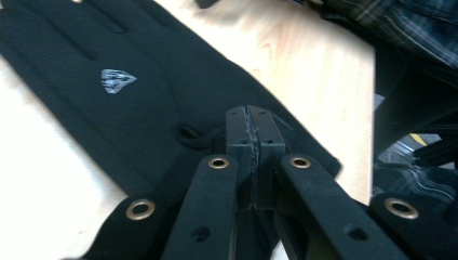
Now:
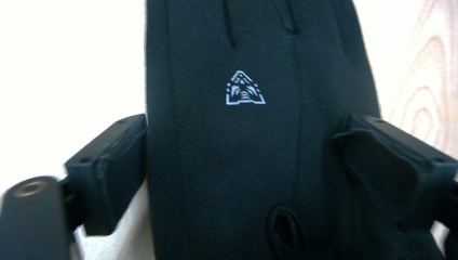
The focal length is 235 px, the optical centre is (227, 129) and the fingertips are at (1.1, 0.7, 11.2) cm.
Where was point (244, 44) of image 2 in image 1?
[99, 54]
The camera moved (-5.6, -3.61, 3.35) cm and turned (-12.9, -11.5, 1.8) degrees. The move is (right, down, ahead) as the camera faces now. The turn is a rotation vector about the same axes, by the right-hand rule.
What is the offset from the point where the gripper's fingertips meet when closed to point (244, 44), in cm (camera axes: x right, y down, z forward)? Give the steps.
Same point in image 1: (99, 54)
Lens distortion: small
With the camera's turn undone = (99, 54) rotated by (12.9, 11.5, -1.8) degrees = (143, 4)
Parallax in x = 143 - 244 = -101 px
Pixels from centre = 143 - 227 = -84 px
Depth = (focal length * move right - pixels from centre * move ahead) / parallax = (235 * (-5.6) - (-84) * 3.35) / (-101) = (-1316 - (-281.4)) / (-101) = -1034.6 / (-101) = 10.2 cm
Right of the camera = (x - centre x) * depth / focal length = (244 - 227) * 10.2 / 235 = 0.7 cm
Down from the camera = (y - centre y) * depth / focal length = (44 - 129) * 10.2 / 235 = -3.7 cm
From the fingertips = (right, down, depth) - fingertips = (0.7, -3.7, 10.2) - (1.1, 0.7, 11.2) = (-0.4, -4.4, -1.0) cm
If I closed now, would that point be between the fingertips? no
